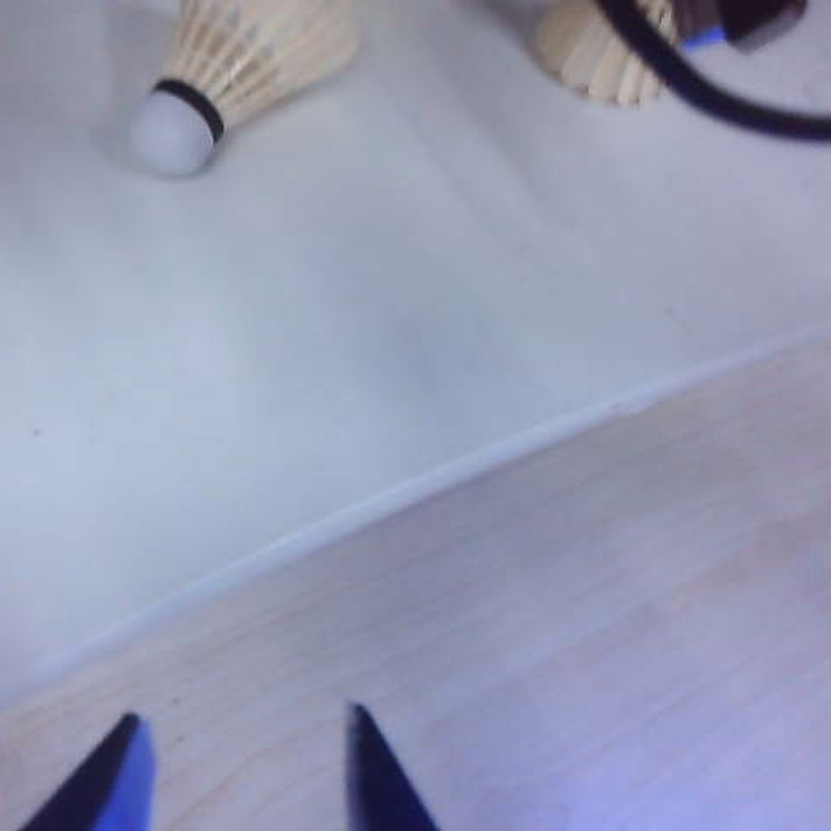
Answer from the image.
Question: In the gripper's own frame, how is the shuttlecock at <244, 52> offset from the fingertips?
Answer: 0.019 meters left; 0.059 meters up; 0.216 meters forward.

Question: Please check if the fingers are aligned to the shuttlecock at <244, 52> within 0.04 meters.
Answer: No.

